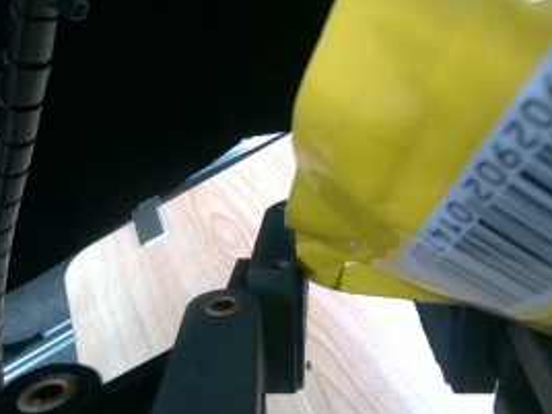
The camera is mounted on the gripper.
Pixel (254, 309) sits 7.2 centimetres from the camera.
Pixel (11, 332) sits 128.9 centimetres from the camera.
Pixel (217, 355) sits 6.3 centimetres from the camera.
